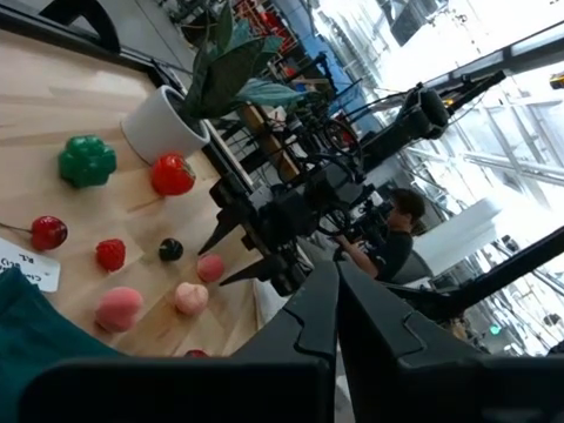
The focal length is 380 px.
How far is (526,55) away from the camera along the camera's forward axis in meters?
2.38

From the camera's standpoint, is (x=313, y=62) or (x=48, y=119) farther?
(x=313, y=62)

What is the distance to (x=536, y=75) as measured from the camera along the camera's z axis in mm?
3120

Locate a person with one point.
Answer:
[401,229]

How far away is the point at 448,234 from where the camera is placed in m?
4.03

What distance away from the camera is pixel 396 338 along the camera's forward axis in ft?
0.20

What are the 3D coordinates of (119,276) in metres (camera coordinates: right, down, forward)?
(-0.143, 0.058, 0.345)

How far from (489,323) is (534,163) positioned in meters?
1.72

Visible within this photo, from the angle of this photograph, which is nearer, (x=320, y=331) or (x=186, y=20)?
(x=320, y=331)

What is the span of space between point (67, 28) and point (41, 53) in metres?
0.09

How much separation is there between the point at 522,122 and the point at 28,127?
4239 millimetres

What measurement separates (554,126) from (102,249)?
13.125 ft

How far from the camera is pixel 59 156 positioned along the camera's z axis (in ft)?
1.17

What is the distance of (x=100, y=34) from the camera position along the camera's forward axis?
1.934 feet

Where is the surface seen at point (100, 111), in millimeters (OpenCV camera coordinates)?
(-229, -127, 497)

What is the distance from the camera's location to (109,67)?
60.3 centimetres

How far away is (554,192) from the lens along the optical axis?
352.6 cm

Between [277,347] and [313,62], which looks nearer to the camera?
[277,347]
